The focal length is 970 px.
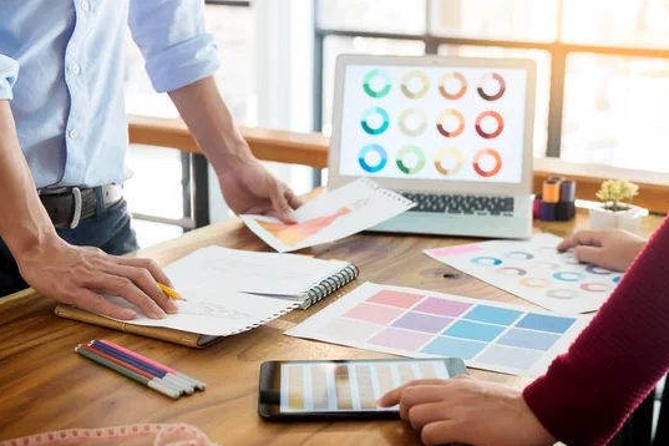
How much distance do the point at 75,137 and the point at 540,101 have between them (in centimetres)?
341

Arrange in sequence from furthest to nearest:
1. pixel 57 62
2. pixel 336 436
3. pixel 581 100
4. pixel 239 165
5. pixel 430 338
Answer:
pixel 581 100, pixel 239 165, pixel 57 62, pixel 430 338, pixel 336 436

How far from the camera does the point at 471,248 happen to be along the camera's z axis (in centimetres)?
167

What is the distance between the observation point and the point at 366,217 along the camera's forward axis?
67.6 inches

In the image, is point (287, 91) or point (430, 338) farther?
point (287, 91)

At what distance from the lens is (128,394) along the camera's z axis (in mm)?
1085

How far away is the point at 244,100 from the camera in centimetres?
543

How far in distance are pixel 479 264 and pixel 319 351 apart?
45 cm

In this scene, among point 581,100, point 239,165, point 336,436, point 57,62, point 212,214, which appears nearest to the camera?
point 336,436

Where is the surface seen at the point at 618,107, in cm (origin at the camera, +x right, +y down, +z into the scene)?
(133, -54, 454)

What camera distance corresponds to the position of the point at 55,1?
149 cm

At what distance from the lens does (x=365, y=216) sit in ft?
5.65

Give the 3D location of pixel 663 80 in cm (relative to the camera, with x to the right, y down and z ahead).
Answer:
(148, -64, 438)

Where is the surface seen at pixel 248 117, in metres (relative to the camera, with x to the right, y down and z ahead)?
(-0.48, -0.58, 5.38)

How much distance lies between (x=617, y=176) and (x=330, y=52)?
3.37 meters

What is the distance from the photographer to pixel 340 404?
3.46ft

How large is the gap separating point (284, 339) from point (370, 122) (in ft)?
2.34

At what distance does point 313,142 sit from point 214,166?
54cm

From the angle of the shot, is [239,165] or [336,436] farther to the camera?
[239,165]

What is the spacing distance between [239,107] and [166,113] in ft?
1.44

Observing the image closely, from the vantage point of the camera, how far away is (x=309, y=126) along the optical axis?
16.9ft

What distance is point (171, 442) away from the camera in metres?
0.97

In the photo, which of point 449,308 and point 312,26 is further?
point 312,26
